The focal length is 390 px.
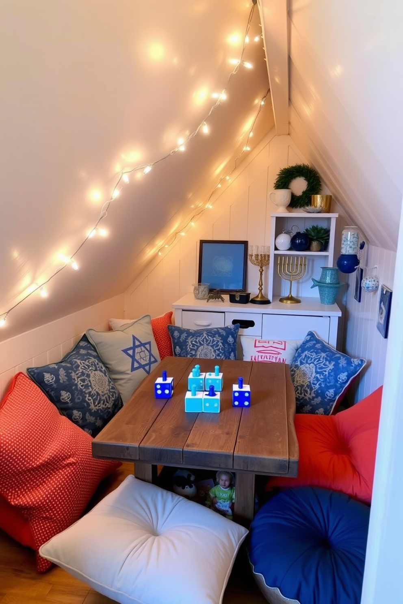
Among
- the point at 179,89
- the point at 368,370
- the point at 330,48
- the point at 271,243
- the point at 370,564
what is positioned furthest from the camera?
the point at 271,243

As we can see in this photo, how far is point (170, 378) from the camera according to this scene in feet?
5.71

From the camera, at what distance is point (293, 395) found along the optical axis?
1.73 metres

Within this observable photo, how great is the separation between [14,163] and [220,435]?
1054 mm

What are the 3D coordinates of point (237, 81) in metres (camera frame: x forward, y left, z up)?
(1.89, -0.18, 1.06)

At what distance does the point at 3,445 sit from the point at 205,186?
81.6 inches

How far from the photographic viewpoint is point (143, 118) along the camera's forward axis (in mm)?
1378

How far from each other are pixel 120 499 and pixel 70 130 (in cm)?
128

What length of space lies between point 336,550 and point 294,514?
0.18 meters

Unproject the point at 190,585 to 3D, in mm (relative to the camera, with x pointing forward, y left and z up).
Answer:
(1140, 32, -825)

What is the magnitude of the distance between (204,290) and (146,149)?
1456mm

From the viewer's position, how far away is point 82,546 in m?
1.27

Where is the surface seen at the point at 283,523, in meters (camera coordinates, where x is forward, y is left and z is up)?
(1.39, -0.29, -0.79)

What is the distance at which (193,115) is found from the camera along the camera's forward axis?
1725 millimetres

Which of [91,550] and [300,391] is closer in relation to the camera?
[91,550]

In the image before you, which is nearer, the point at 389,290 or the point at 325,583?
the point at 325,583

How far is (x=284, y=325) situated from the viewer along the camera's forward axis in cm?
262

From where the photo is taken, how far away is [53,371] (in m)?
1.95

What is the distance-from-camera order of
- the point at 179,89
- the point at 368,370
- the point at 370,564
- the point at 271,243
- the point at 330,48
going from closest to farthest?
the point at 370,564, the point at 330,48, the point at 179,89, the point at 368,370, the point at 271,243

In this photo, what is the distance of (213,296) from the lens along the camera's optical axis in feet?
9.40

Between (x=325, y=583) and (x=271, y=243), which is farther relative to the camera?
(x=271, y=243)

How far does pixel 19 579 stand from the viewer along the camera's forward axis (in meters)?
1.47

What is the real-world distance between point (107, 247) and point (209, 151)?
814 mm
